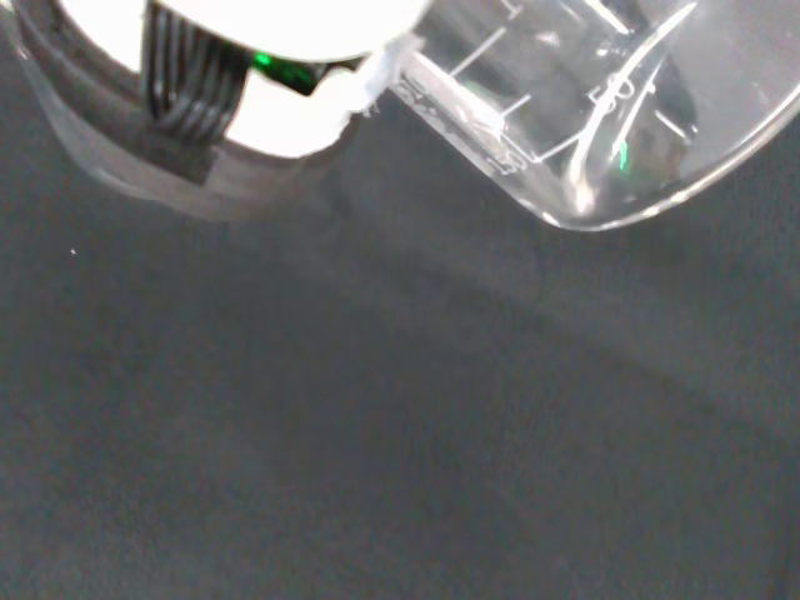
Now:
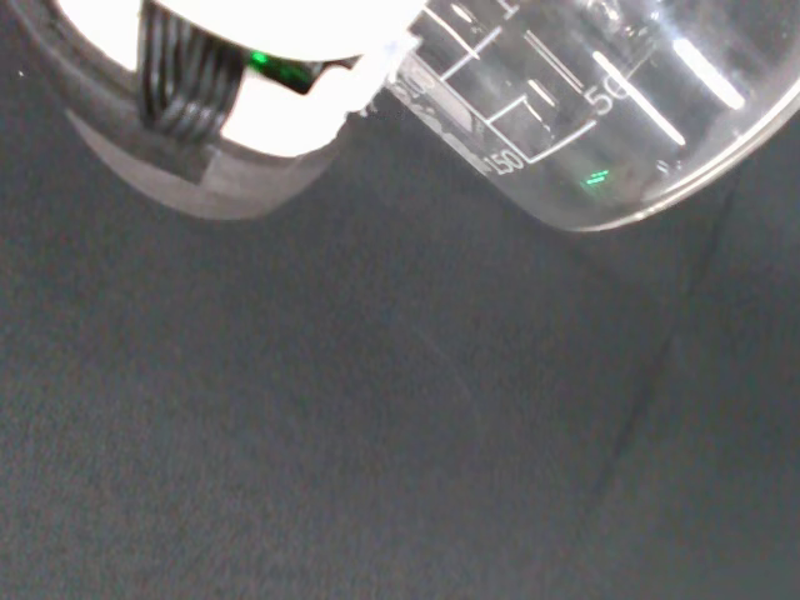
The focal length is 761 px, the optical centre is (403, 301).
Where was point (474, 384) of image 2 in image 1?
[572, 549]
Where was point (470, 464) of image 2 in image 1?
out of view
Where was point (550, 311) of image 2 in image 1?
[652, 457]
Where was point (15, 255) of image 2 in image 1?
[61, 427]
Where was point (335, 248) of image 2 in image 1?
[391, 398]
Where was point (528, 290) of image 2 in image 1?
[620, 433]
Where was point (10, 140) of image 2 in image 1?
[62, 315]
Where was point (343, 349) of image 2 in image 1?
[409, 512]
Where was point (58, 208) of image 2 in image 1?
[105, 376]
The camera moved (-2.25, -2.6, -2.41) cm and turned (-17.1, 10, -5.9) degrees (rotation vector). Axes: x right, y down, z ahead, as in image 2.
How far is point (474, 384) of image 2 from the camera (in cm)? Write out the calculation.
Same point in image 1: (572, 549)
Lens distortion: small
Corrected for the turn = (572, 549) rotated by (17.1, -10, 5.9) degrees = (418, 319)
Disparity in y = 319 - 384 = -65 px
Pixels from centre = 319 - 301 = 18 px
Depth = (focal length * move down - pixels from centre * move ahead) / disparity = (761 * (-2.6) - 18 * (-2.41)) / (-65) = (-1978.6 - (-43.38)) / (-65) = -1935.22 / (-65) = 29.8 cm
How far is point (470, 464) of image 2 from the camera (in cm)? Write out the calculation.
Same point in image 1: out of view, so can't triangulate
Depth ≈ 29.7 cm
